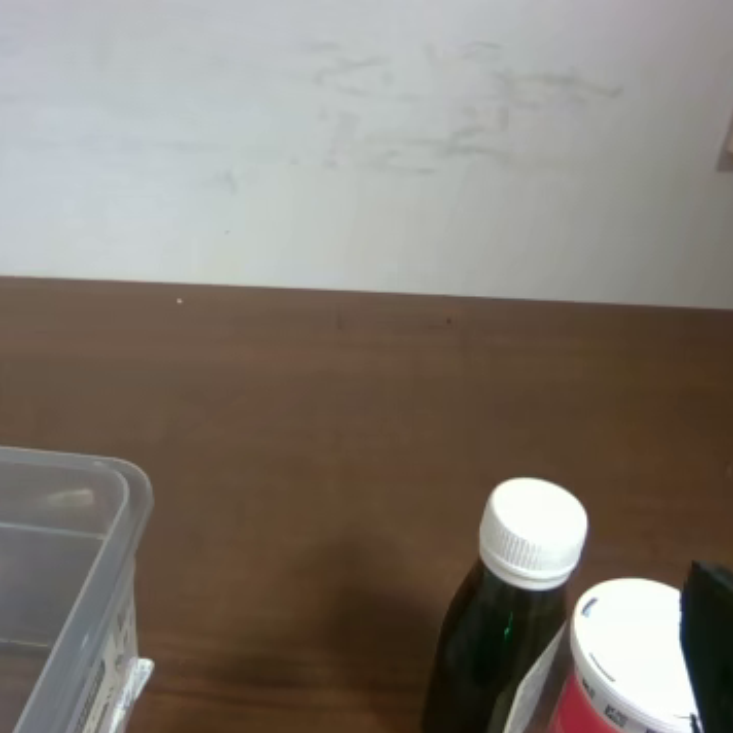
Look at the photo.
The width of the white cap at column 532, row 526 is 3 centimeters.
